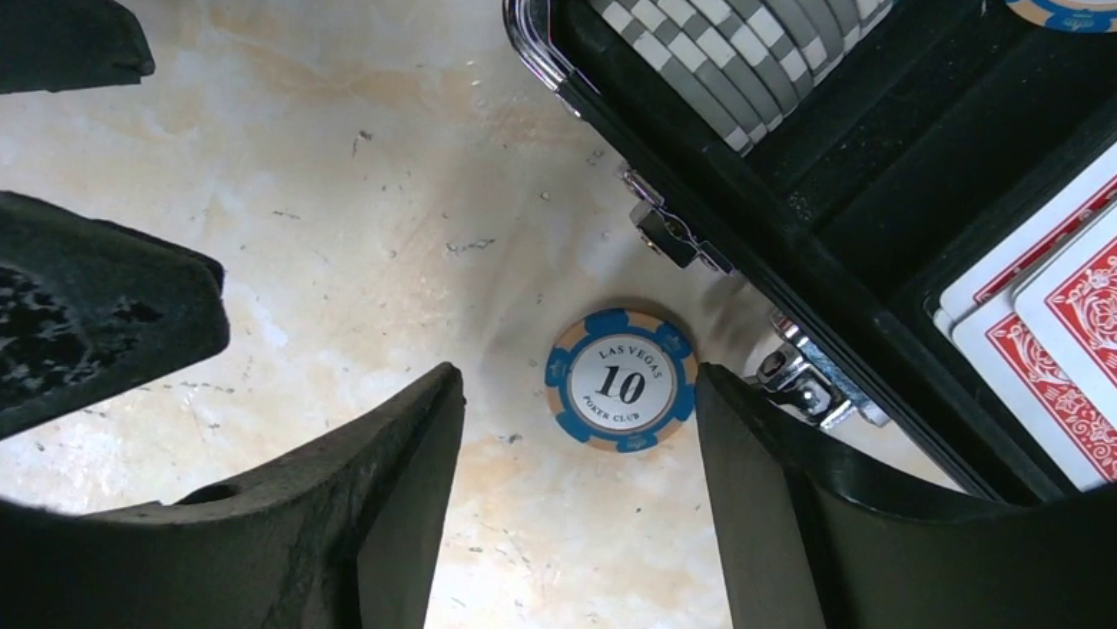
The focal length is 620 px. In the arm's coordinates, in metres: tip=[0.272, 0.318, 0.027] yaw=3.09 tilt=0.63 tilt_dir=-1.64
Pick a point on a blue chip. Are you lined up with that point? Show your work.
Blue chip: at (622, 367)
Going straight down, the gripper lands at: (582, 360)
Gap right in the picture ~ 0.010 m
Gap up in the picture ~ -0.001 m
Picture right, in the arm's axes = (cos(yaw), sin(yaw)) = (cos(3.09), sin(3.09)) = (-0.999, 0.052)
Picture up, in the arm's axes = (-sin(yaw), cos(yaw)) = (-0.052, -0.999)
Move = gap right * picture right + gap up * picture up = 0.010 * (-0.999, 0.052) + (-0.001) * (-0.052, -0.999) = (-0.010, 0.002) m
Goal = tip + move = (0.272, 0.318) + (-0.010, 0.002) = (0.262, 0.320) m
Distance to move = sqrt((-0.010)**2 + 0.002**2) = 0.010 m
Lined up (within 0.02 m)? 0.010 < 0.02, so yes
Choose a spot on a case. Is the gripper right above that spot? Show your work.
Case: at (963, 113)
Going straight down, the gripper lands at: (582, 360)
Gap right in the picture ~ 0.083 m
Gap up in the picture ~ 0.061 m
Picture right, in the arm's axes = (cos(yaw), sin(yaw)) = (cos(3.09), sin(3.09)) = (-0.999, 0.052)
Picture up, in the arm's axes = (-sin(yaw), cos(yaw)) = (-0.052, -0.999)
Move = gap right * picture right + gap up * picture up = 0.083 * (-0.999, 0.052) + 0.061 * (-0.052, -0.999) = (-0.086, -0.057) m
Goal = tip + move = (0.272, 0.318) + (-0.086, -0.057) = (0.186, 0.261) m
Distance to move = sqrt((-0.086)**2 + (-0.057)**2) = 0.103 m
Lined up (within 0.02 m)? 0.103 >= 0.02, so no
